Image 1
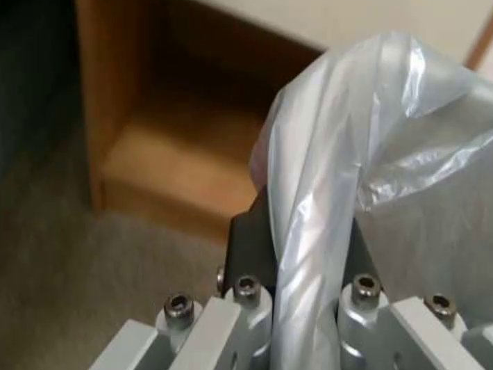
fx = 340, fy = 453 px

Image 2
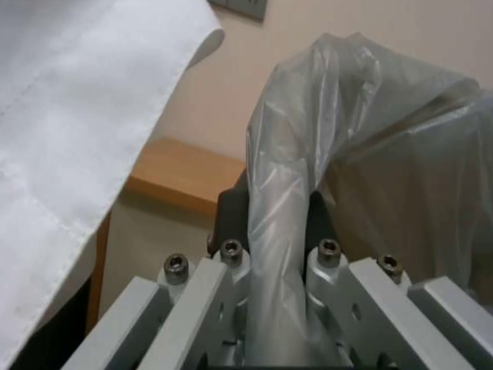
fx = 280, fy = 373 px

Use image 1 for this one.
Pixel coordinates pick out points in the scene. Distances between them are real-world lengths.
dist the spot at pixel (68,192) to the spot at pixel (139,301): 0.171 m.
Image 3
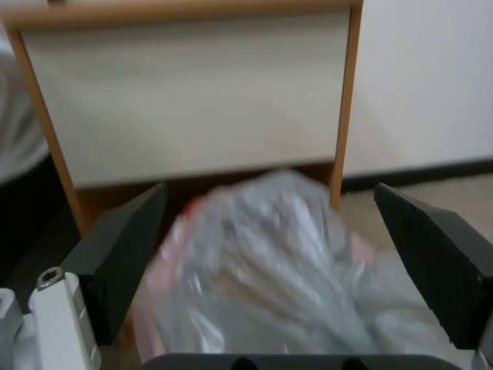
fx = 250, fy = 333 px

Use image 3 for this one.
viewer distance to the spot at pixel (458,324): 0.076 m.
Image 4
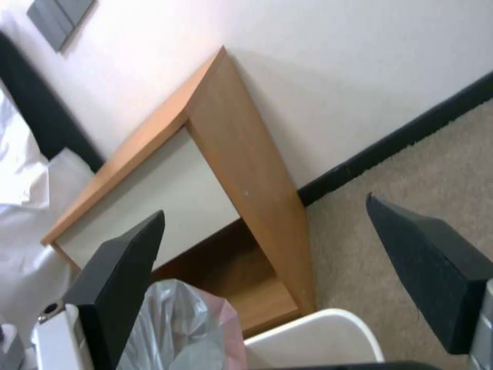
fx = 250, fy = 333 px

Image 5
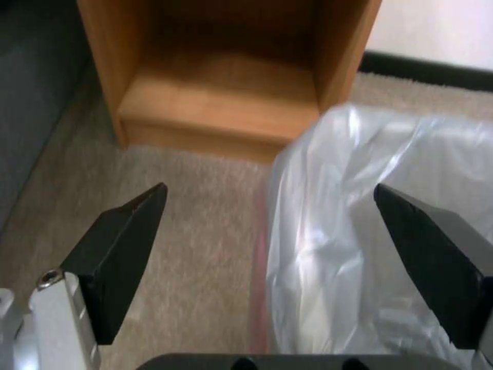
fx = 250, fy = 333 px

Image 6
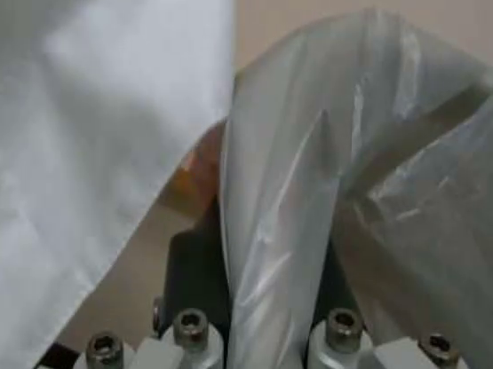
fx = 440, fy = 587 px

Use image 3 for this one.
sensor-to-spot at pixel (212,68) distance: 0.277 m.
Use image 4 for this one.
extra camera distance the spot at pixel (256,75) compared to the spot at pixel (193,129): 0.284 m.
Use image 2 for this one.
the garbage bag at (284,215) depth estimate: 0.105 m.
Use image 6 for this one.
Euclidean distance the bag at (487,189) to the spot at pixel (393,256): 0.032 m.
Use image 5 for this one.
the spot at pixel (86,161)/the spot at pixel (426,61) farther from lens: The spot at pixel (426,61).
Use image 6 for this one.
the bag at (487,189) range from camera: 0.144 m.
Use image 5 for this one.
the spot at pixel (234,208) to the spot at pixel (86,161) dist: 0.277 m.
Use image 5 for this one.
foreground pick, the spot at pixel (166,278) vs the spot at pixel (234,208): The spot at pixel (166,278).
